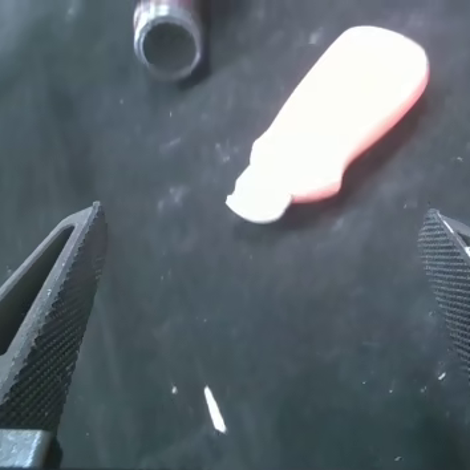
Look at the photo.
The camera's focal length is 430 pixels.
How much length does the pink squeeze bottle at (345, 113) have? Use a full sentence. In the real world, the longest dimension of the pink squeeze bottle at (345, 113) is about 12.0 centimeters.
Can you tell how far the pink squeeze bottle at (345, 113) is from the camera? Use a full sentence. Relative to the camera, the pink squeeze bottle at (345, 113) sits at a depth of 21.6 centimeters.
